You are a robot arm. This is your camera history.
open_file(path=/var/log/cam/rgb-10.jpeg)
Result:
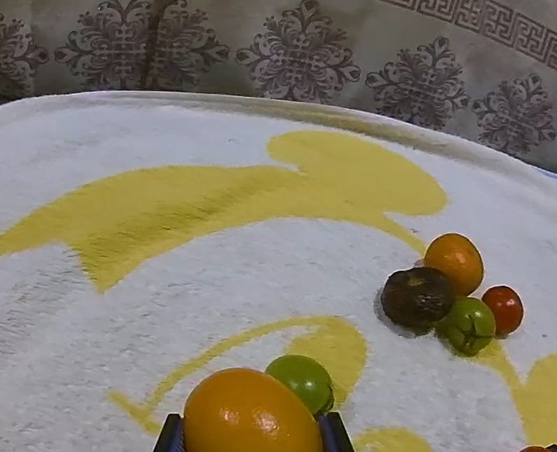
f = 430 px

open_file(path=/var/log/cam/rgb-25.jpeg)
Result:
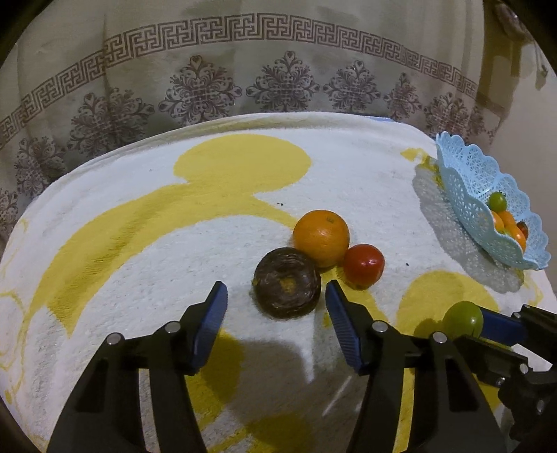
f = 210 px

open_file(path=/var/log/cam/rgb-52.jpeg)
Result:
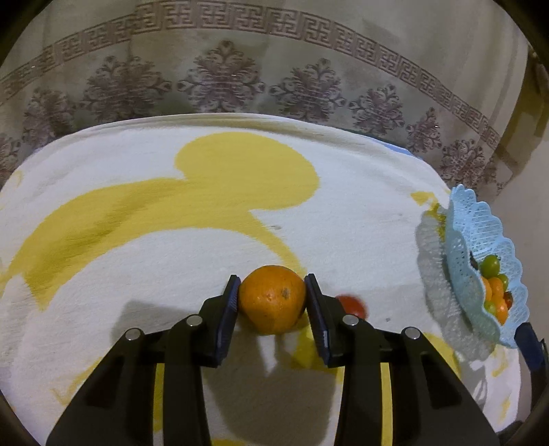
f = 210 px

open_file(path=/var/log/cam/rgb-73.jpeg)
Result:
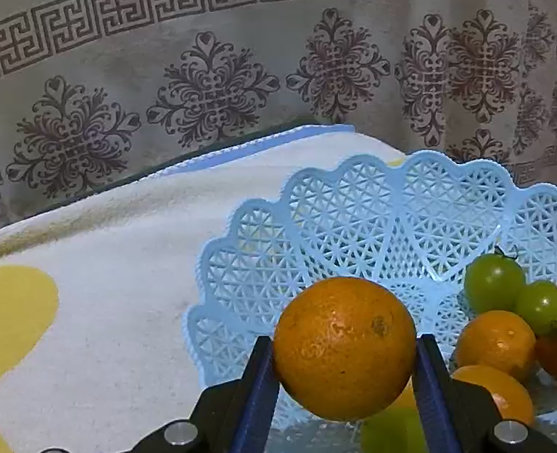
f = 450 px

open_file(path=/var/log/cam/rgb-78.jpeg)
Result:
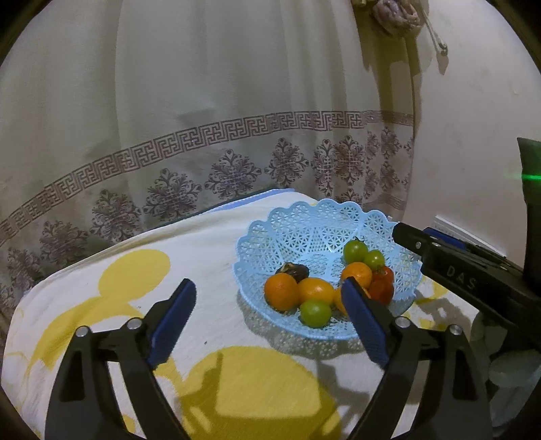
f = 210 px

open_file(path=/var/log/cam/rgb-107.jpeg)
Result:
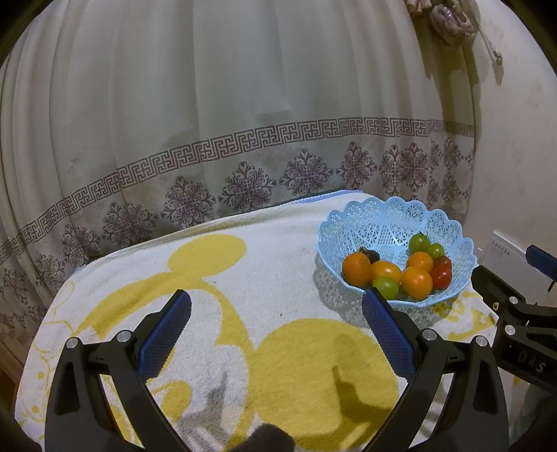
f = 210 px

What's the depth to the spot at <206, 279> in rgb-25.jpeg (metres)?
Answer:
0.132 meters
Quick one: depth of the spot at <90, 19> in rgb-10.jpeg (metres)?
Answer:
0.390 meters
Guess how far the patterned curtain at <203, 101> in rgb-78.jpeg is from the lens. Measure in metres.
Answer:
0.376 meters
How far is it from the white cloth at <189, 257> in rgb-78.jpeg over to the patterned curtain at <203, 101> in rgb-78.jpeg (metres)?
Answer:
0.321 meters
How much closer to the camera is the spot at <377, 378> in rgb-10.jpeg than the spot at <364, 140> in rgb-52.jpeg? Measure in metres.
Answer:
0.082 meters
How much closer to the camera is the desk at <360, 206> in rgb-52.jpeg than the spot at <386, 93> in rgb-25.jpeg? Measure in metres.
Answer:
0.169 meters
